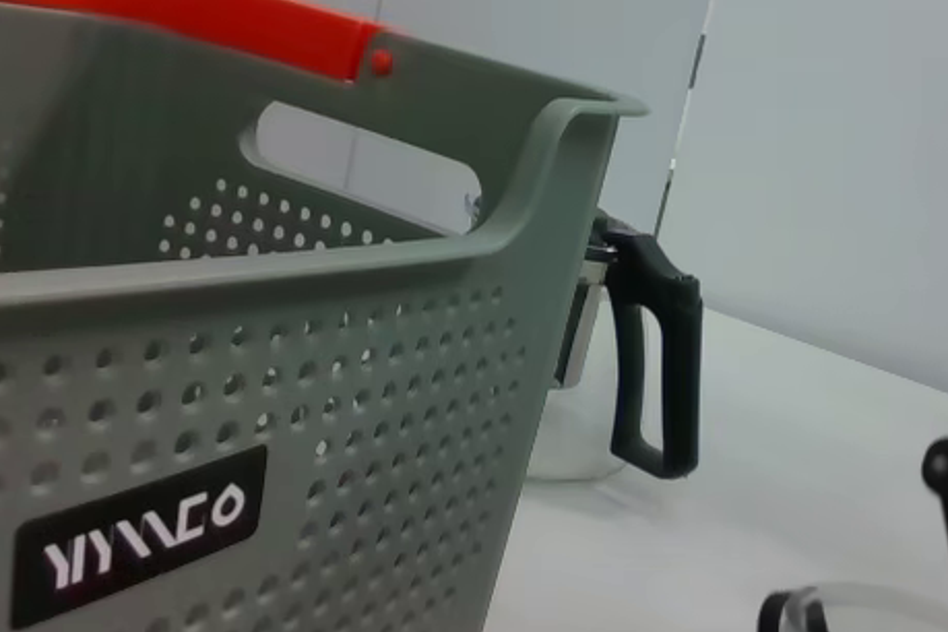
(1) Give me the longest visible dimension of the black handle @ column 645, row 279.
1: 10.9cm
2: 7.7cm
Solution: 1
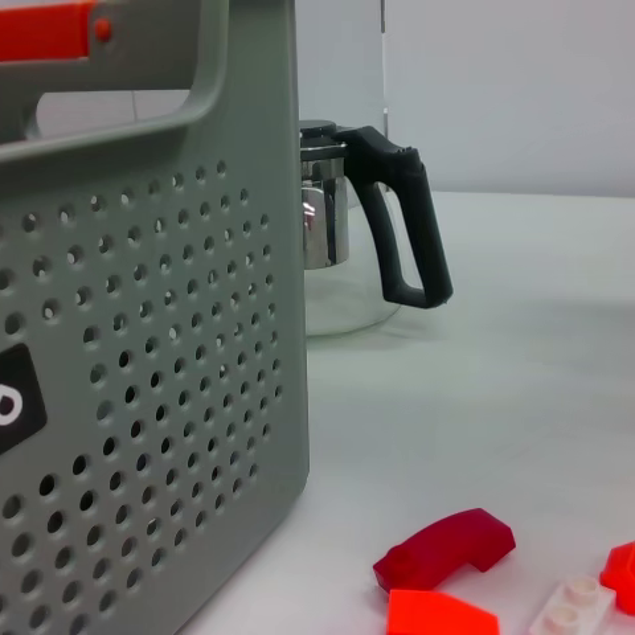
(2) Give me the longest visible dimension of the dark red block @ column 476, row 539.
1: 5.0cm
2: 2.9cm
Solution: 1
